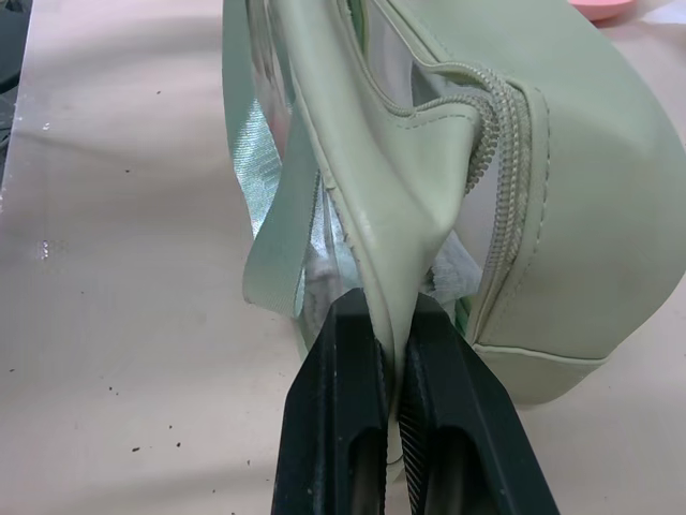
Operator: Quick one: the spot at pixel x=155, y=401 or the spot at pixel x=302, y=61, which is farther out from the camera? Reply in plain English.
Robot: The more distant is the spot at pixel x=155, y=401.
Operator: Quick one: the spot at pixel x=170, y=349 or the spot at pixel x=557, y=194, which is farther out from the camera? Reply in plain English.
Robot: The more distant is the spot at pixel x=170, y=349.
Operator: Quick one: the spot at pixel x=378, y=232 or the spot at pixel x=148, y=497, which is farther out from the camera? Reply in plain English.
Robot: The more distant is the spot at pixel x=148, y=497.
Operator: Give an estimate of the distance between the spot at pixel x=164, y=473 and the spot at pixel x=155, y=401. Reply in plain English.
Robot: Approximately 31mm.
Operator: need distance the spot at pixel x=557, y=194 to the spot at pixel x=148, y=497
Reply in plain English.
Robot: Roughly 182mm in a straight line.
